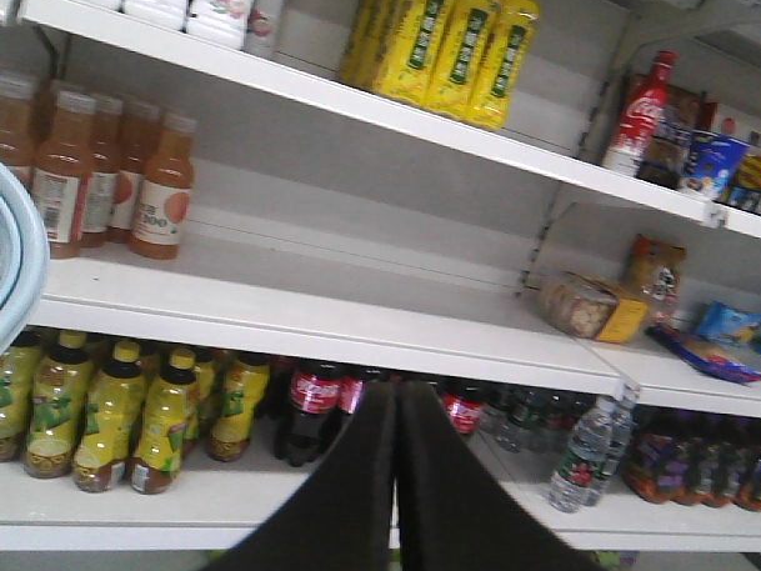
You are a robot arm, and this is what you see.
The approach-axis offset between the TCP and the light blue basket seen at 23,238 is 135 millimetres.
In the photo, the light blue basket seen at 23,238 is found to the left of the gripper.
